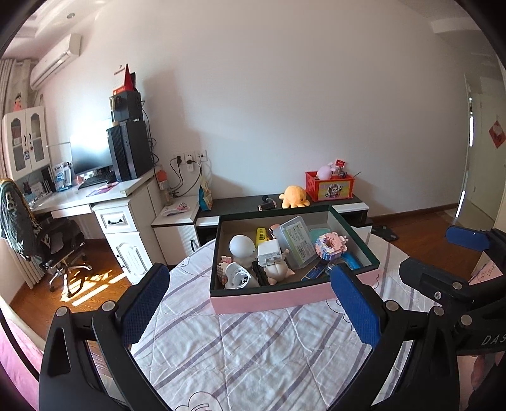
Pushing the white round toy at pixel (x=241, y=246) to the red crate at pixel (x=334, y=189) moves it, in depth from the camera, farther
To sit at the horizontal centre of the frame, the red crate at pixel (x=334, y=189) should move left.
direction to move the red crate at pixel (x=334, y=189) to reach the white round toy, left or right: left
